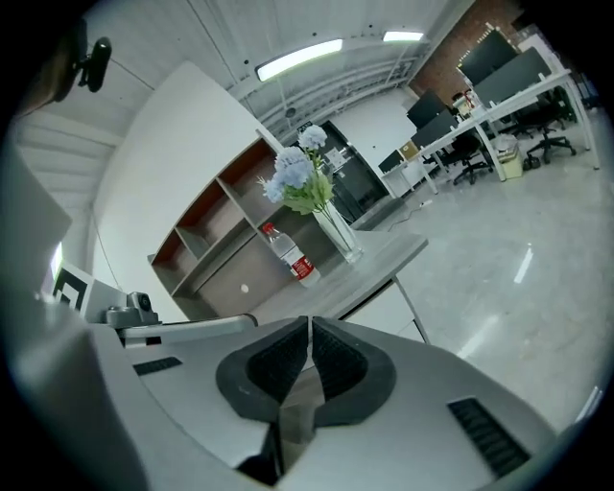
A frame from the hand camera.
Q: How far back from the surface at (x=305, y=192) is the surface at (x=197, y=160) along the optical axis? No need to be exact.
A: 0.32 m.
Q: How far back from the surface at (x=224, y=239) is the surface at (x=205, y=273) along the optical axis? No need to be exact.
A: 0.12 m.
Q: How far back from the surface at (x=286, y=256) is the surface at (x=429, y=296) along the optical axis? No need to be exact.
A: 0.39 m.
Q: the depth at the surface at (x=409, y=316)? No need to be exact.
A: 0.27 m.
